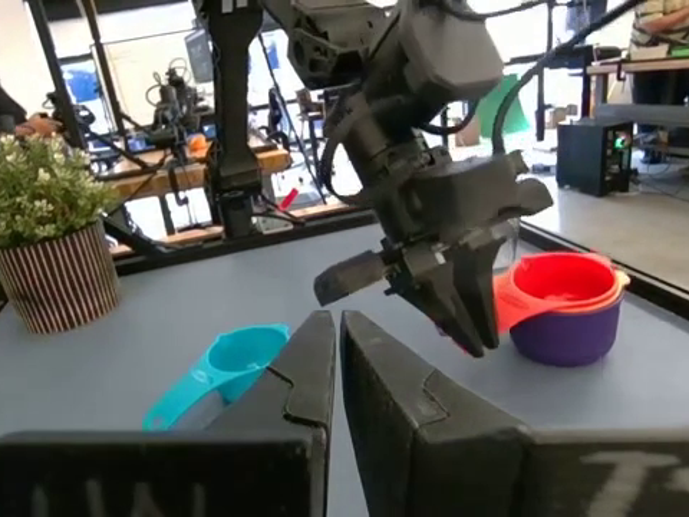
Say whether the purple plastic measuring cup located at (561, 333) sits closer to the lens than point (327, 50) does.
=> No.
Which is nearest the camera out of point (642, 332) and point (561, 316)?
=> Point (561, 316).
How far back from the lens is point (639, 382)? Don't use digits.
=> Thirty-seven centimetres.
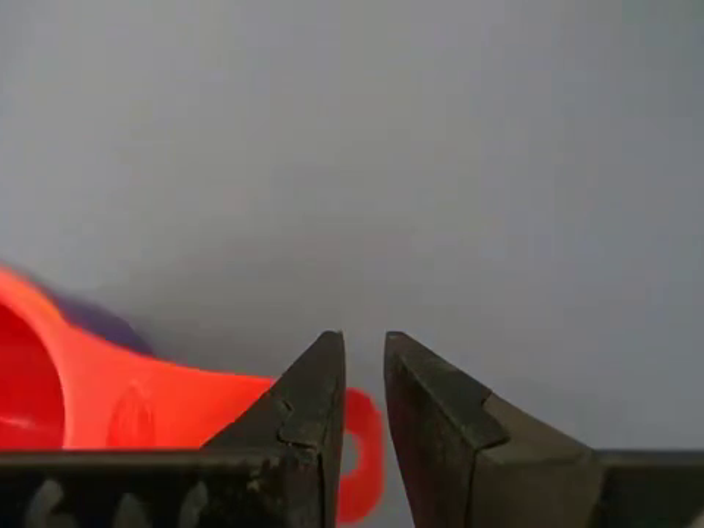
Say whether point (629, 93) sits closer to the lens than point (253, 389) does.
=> No.
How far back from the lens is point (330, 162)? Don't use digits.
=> Sixteen centimetres.
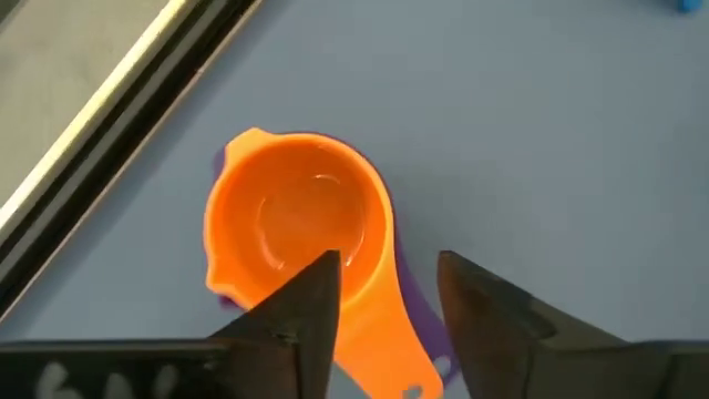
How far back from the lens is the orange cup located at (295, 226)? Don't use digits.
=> Nineteen centimetres.
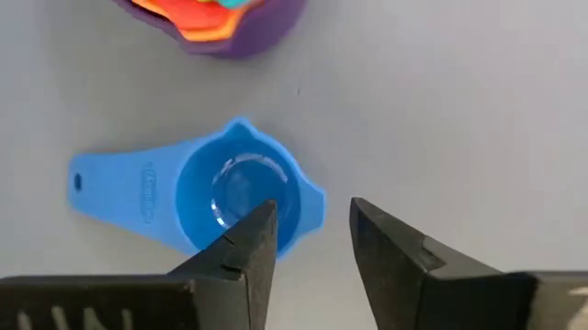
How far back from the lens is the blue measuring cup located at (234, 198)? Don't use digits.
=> Fourteen centimetres.
